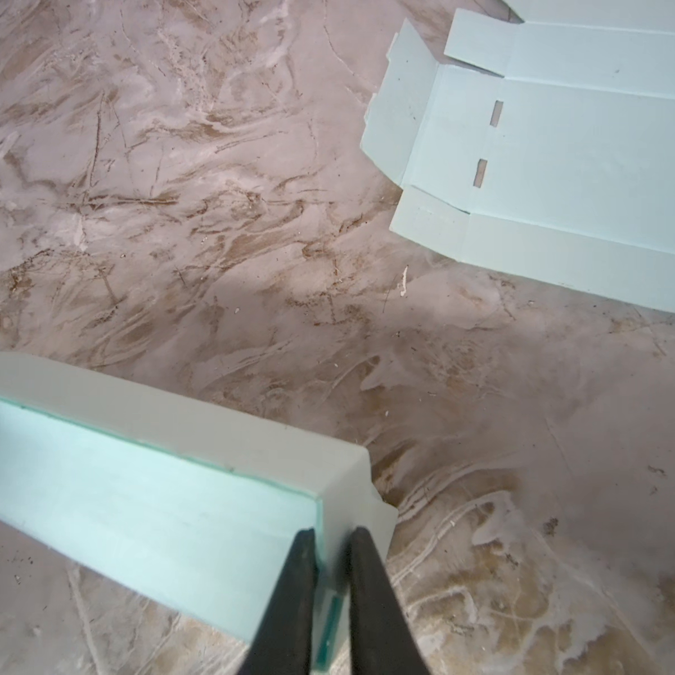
Q1. Is the horizontal gap from the blank at pixel x=619, y=175 to the right edge bigger than half the image width?
A1. no

Q2. To remove the blank at pixel x=619, y=175 from the shot by discarding one half, left or right, which half goes?
A2. right

Q3. If this photo were rotated a quarter turn clockwise, which part would the paper box at pixel x=151, y=478 end up in, bottom or top?
A3. top

